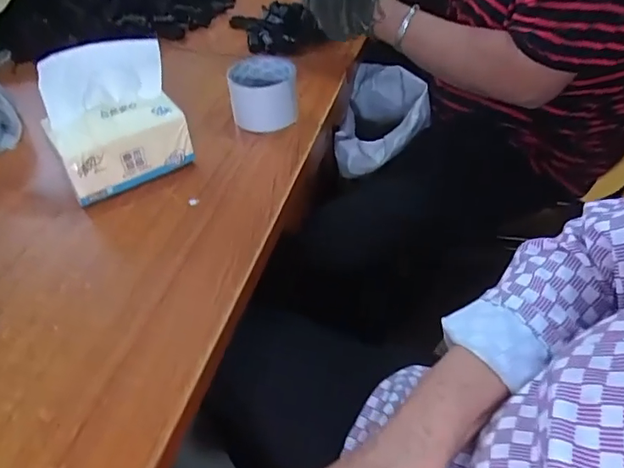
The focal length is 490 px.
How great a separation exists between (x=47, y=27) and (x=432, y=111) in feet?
2.18

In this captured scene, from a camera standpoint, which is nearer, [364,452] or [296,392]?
[364,452]

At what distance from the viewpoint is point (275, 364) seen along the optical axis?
0.73m

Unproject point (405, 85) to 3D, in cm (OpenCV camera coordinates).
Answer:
(17.0, -27.0, 89.6)

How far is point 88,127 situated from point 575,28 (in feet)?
1.76

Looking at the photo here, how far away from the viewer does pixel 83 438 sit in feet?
1.16

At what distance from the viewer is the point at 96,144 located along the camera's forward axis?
0.49 meters

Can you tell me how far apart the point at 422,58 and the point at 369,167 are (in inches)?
7.78

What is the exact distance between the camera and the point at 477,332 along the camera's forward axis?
0.33m

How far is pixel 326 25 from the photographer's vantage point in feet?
2.34

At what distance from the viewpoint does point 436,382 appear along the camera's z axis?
30.5 centimetres

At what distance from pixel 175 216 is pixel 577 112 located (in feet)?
1.82

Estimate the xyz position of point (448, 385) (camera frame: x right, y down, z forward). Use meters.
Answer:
(0.083, 0.092, 0.300)

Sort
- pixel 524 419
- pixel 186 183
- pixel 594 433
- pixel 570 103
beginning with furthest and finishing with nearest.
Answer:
1. pixel 570 103
2. pixel 186 183
3. pixel 524 419
4. pixel 594 433

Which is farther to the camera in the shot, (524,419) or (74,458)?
(74,458)

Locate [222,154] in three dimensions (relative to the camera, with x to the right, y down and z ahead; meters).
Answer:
(-0.107, -0.095, 0.589)

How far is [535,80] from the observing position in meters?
0.60

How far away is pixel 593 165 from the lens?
2.370ft

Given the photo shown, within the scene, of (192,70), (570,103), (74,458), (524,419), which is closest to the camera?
(524,419)

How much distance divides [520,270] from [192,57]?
621 mm

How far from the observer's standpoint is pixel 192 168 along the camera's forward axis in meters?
0.57

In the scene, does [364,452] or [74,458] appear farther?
[74,458]

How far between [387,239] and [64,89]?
0.48 metres
